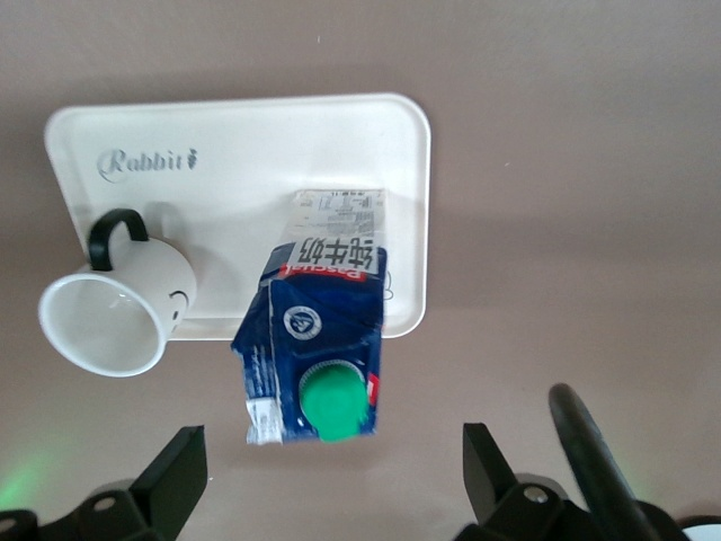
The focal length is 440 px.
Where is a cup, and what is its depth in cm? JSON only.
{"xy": [110, 316], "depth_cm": 36.5}
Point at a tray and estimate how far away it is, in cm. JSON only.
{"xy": [211, 171], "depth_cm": 35.9}
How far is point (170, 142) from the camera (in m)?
0.348
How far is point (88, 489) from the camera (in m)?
0.562
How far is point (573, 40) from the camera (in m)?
0.308
